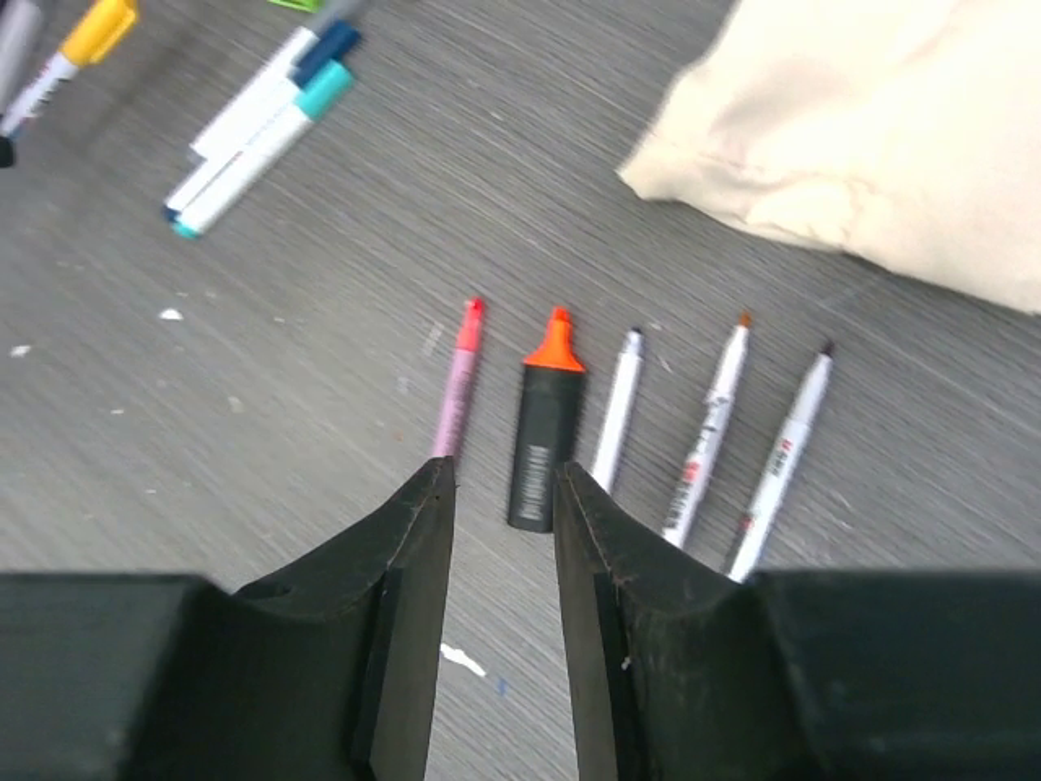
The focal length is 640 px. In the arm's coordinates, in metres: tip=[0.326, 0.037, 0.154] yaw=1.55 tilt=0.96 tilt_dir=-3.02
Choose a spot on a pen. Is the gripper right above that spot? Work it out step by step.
Pen: at (555, 375)
Where the gripper would land: (572, 460)
Error right in the picture ≈ -0.006 m
Error up in the picture ≈ 0.038 m
Picture right, in the arm's axes = (cos(yaw), sin(yaw)) = (cos(1.55), sin(1.55)) = (0.021, 1.000)
Picture up, in the arm's axes = (-sin(yaw), cos(yaw)) = (-1.000, 0.021)
Move = error right × picture right + error up × picture up = -0.006 × (0.021, 1.000) + 0.038 × (-1.000, 0.021) = (-0.038, -0.005) m
New position = tip + move = (0.326, 0.037) + (-0.038, -0.005) = (0.288, 0.032) m
Length of the move = √((-0.038)² + (-0.005)²) = 0.038 m
Lined up (within 0.02 m)? 0.038 ≥ 0.02, so no
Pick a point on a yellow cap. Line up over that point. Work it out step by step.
Yellow cap: at (95, 39)
Where the gripper would land: (572, 460)
Error right in the picture ≈ -0.209 m
Error up in the picture ≈ 0.190 m
Picture right, in the arm's axes = (cos(yaw), sin(yaw)) = (cos(1.55), sin(1.55)) = (0.021, 1.000)
Picture up, in the arm's axes = (-sin(yaw), cos(yaw)) = (-1.000, 0.021)
Move = error right × picture right + error up × picture up = -0.209 × (0.021, 1.000) + 0.190 × (-1.000, 0.021) = (-0.194, -0.205) m
New position = tip + move = (0.326, 0.037) + (-0.194, -0.205) = (0.132, -0.168) m
Length of the move = √((-0.194)² + (-0.205)²) = 0.282 m
Lined up before moving (within 0.02 m)? 0.282 ≥ 0.02, so no
